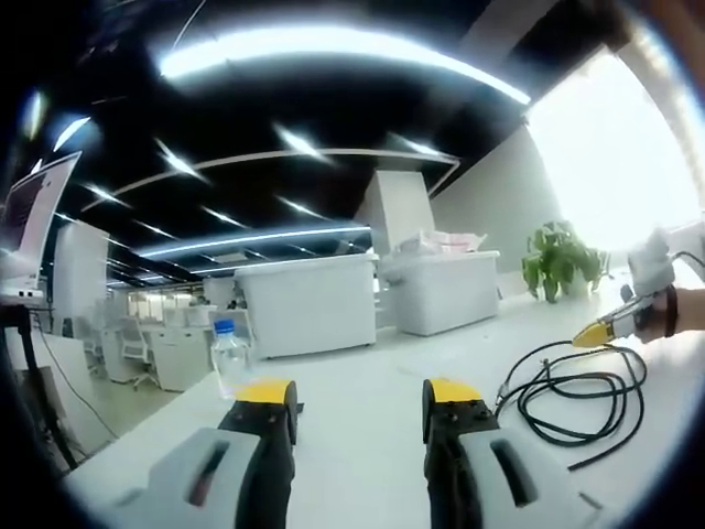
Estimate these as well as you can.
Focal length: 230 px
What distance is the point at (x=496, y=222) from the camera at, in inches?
107.8 inches

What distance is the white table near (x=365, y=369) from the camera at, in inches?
18.1 inches

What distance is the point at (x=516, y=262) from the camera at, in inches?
97.1 inches

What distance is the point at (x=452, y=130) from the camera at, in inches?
95.8 inches

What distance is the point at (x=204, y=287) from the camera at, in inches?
187.4 inches

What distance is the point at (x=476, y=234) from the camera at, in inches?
124.7 inches

